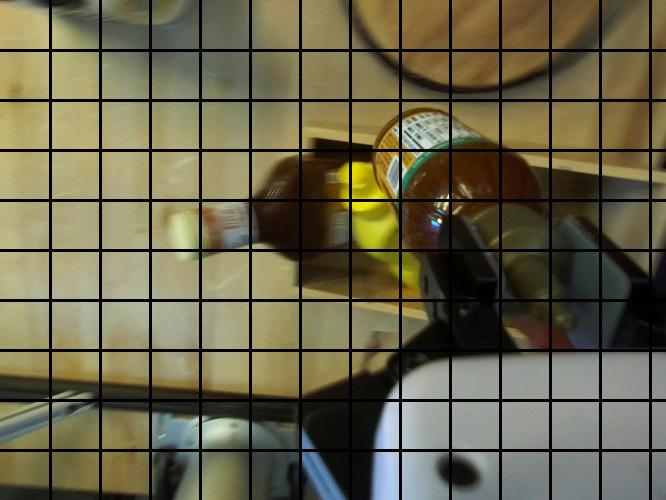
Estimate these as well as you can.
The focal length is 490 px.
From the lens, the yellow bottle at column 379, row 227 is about thirty-seven centimetres away.
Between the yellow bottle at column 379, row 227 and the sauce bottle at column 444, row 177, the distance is nineteen centimetres.
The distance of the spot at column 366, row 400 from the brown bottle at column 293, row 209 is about twenty-seven centimetres.
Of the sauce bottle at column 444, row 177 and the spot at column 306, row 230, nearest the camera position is the sauce bottle at column 444, row 177.
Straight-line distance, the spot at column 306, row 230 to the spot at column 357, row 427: twenty-eight centimetres.
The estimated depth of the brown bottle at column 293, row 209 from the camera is thirty-six centimetres.
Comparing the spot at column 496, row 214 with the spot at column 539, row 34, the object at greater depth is the spot at column 539, row 34.
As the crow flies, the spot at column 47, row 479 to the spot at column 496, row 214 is sixty-four centimetres.
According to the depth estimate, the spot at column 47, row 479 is fifty-eight centimetres from the camera.
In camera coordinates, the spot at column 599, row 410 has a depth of eight centimetres.
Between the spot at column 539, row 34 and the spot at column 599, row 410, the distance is forty centimetres.
